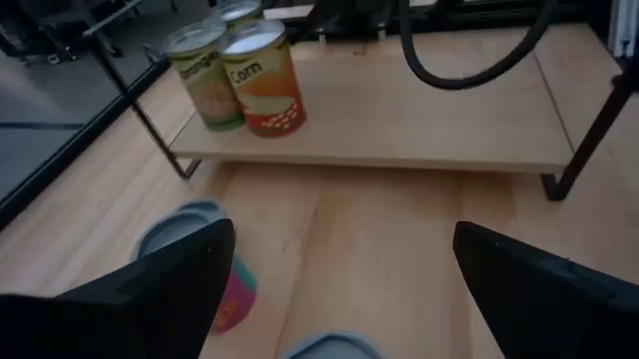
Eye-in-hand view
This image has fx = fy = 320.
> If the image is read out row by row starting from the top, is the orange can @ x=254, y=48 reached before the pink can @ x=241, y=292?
yes
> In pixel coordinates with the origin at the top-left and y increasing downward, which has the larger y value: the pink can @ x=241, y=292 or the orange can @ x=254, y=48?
the pink can
